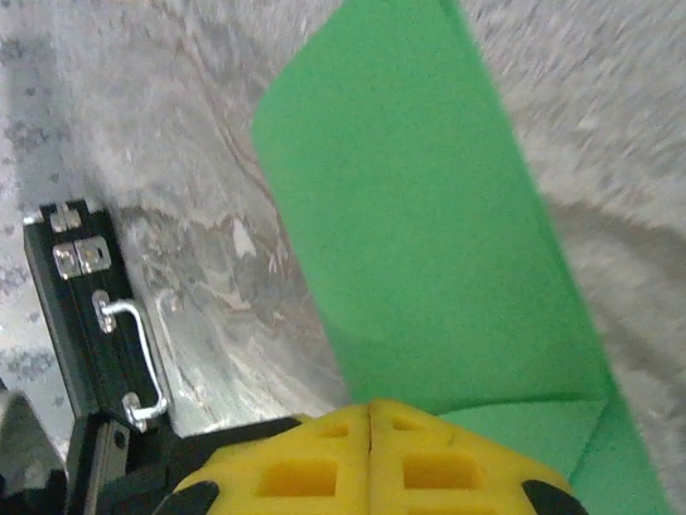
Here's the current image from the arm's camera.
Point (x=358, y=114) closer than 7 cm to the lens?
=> no
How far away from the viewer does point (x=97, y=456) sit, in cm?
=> 16.2
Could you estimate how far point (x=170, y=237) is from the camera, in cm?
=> 31.2
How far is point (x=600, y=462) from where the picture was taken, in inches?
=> 3.8
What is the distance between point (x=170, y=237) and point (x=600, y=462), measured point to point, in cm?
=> 27.3
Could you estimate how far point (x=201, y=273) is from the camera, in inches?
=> 10.9
